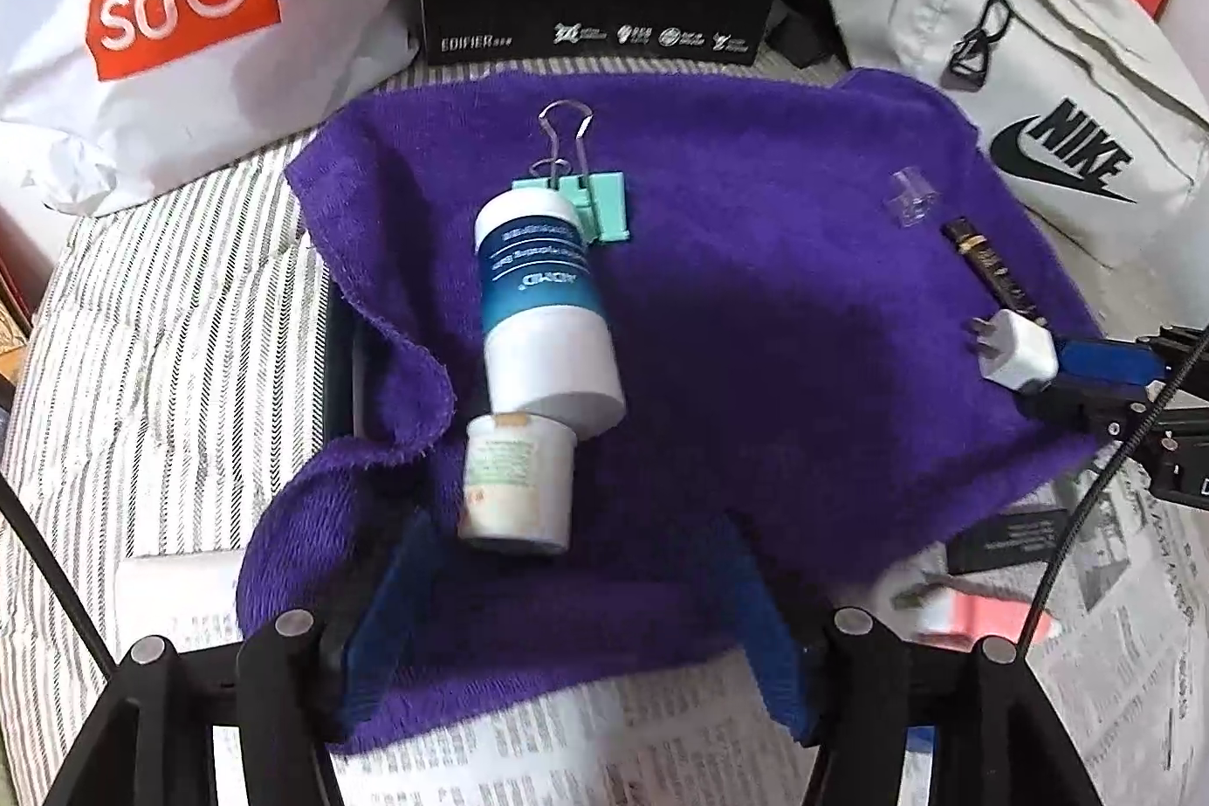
<question>To pick up the white bottle near (549, 357), how wide is it across? I need it in inches. Return JSON.</question>
<answer>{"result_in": 1.3}</answer>
<question>The newspaper near (636, 790) to the green binder clip near (598, 196), how far? I need it in inches. Return JSON.</question>
<answer>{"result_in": 7.8}</answer>
<question>What's the z-distance of the newspaper near (636, 790) from the camera? I need it in inches. Return JSON.</question>
<answer>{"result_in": 4.6}</answer>
